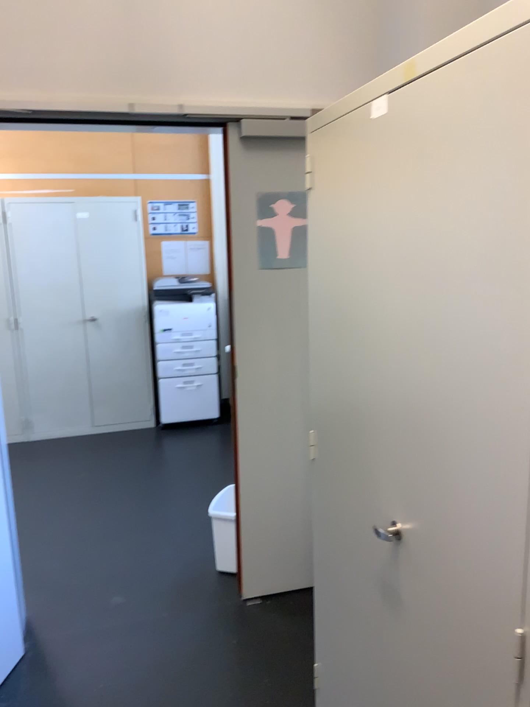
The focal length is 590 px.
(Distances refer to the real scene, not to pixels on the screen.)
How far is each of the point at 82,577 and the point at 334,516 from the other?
1.60 metres

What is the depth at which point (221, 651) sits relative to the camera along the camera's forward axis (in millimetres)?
2268

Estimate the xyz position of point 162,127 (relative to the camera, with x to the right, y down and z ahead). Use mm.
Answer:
(-375, -811, 2191)

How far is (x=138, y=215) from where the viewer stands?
184 inches

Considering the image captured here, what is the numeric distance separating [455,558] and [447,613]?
128 mm

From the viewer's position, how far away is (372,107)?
4.03 feet

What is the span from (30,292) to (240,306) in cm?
280

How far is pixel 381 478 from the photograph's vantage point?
1380 mm

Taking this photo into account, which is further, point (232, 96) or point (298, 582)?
point (298, 582)

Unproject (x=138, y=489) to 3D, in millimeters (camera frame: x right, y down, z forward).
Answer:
(-805, 915, 3779)

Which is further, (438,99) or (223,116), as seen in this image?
(223,116)

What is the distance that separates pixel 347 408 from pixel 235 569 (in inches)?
56.6

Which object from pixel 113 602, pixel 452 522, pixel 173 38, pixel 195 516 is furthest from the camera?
pixel 195 516

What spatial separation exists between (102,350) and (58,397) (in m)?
0.52

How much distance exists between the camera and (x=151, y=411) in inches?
194

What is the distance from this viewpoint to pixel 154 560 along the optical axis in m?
2.92

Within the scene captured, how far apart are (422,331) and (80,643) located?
2.00 m

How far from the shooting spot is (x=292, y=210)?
239cm

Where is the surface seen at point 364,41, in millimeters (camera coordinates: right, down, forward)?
(390, -1180, 2291)

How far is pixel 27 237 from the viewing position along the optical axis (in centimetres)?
448

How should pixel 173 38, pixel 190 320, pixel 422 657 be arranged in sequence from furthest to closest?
pixel 190 320 → pixel 173 38 → pixel 422 657

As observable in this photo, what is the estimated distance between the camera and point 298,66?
2.25 metres
